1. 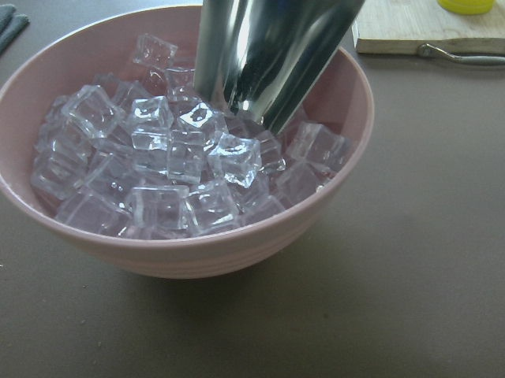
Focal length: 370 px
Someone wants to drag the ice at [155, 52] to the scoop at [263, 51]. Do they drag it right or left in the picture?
right
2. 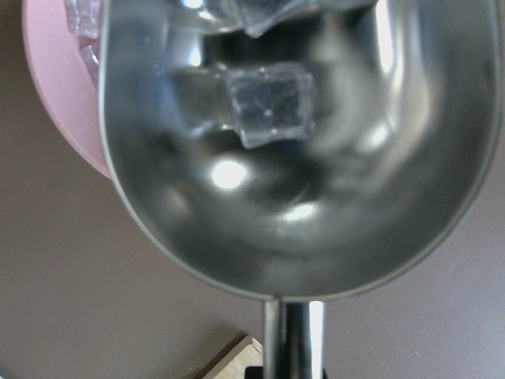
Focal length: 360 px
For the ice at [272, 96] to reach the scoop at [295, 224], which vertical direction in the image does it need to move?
down
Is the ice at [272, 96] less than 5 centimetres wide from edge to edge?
Yep.
